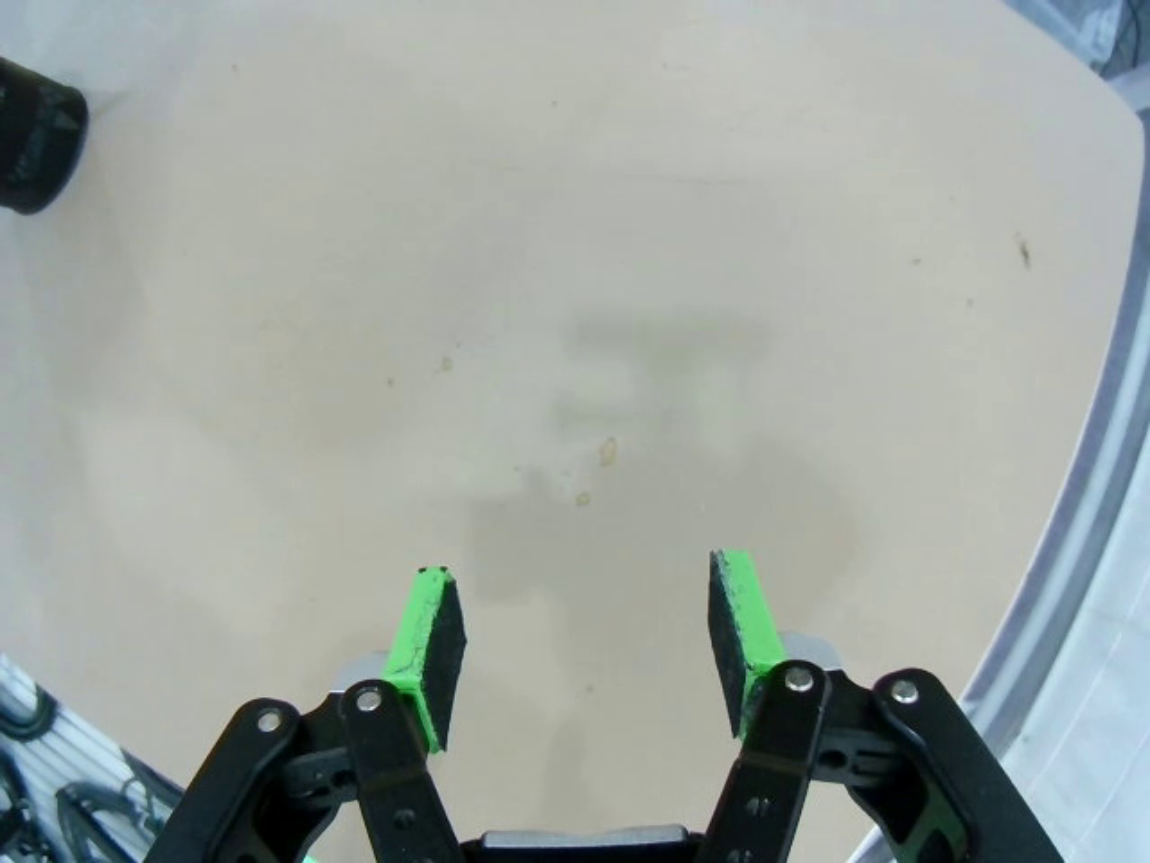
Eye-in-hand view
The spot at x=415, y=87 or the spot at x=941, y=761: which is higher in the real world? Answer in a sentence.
The spot at x=941, y=761 is higher.

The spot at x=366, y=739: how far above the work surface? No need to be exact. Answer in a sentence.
It's 19 cm up.

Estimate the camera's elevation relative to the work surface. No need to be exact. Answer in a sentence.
The camera is at 27 cm.

